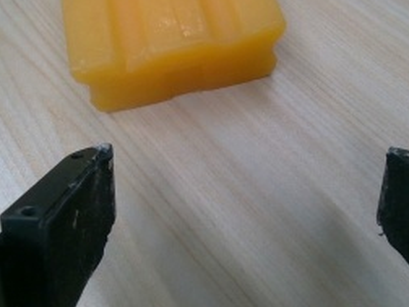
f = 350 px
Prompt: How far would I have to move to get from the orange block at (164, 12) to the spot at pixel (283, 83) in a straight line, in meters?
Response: 0.052 meters

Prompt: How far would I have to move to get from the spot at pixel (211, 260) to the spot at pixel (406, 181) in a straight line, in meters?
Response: 0.064 meters

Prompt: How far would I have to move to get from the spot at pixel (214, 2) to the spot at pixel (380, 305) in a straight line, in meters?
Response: 0.110 meters

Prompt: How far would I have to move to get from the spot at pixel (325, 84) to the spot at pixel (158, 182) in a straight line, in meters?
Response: 0.074 meters

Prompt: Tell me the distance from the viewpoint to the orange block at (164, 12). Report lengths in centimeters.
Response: 11.5 centimeters

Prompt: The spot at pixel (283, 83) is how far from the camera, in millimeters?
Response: 136 millimeters

